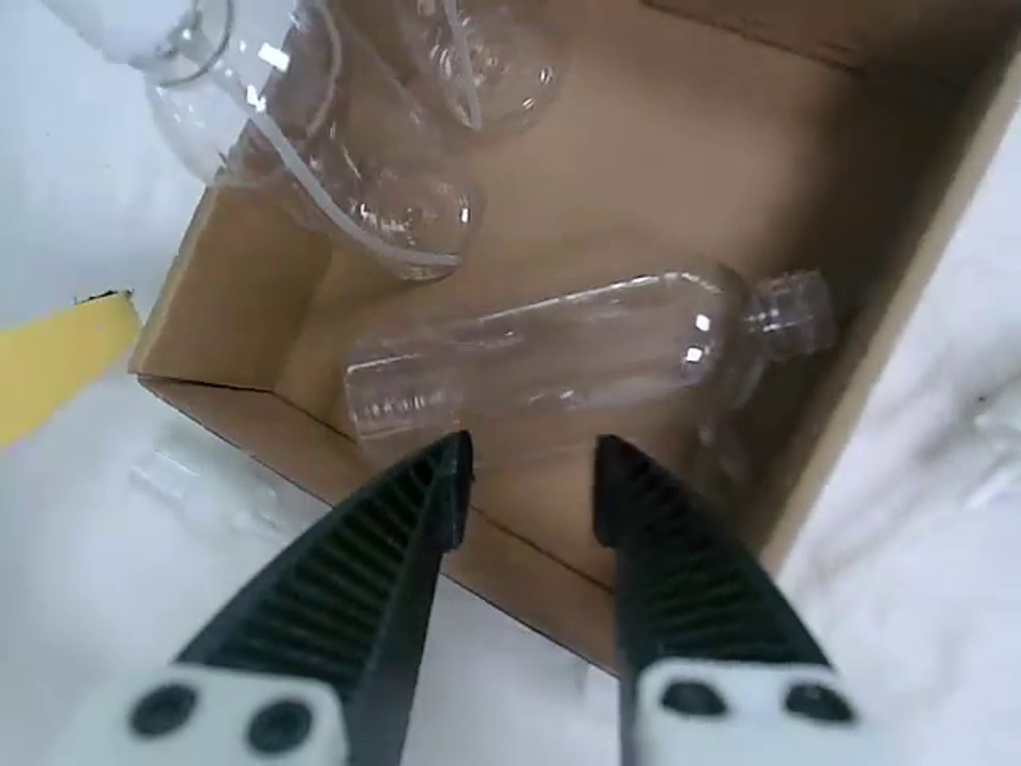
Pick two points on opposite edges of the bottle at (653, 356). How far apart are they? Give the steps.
Physical span ≈ 13.8 cm
Edges: (354, 426), (828, 316)
Span in the image = sqrt((828 - 354)^2 + (426 - 316)^2) = 487 px
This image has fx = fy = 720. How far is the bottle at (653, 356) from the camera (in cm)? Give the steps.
Distance = focal length * physical span / span in the image = 720 * 13.8 / 487 = 20.4 cm
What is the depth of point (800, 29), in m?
0.19
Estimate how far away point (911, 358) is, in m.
0.18
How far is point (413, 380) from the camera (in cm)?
22.2
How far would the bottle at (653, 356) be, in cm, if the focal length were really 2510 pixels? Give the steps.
Distance = focal length * physical span / span in the image = 2510 * 13.8 / 487 = 71.1 cm
